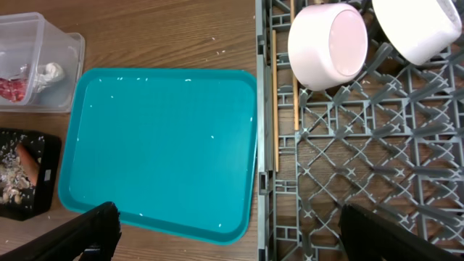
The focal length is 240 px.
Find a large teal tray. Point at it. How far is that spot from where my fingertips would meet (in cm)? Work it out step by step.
Where the fingertips would meet: pixel (229, 215), depth ≈ 9.5 cm
Large teal tray: pixel (160, 151), depth ≈ 45.6 cm
Forward = object depth − fingertip depth = 45.6 − 9.5 = 36.1 cm
Right of the fingertips ≈ -13.4 cm
Down from the fingertips ≈ 0.7 cm
Distance = √(forward² + right² + down²) = √(36.1² + (-13.4)² + 0.7²) = 38.5 cm
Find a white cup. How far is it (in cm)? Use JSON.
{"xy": [328, 36], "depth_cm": 27.7}
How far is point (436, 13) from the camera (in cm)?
25.7
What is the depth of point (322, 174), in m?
0.37
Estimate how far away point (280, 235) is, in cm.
36.6
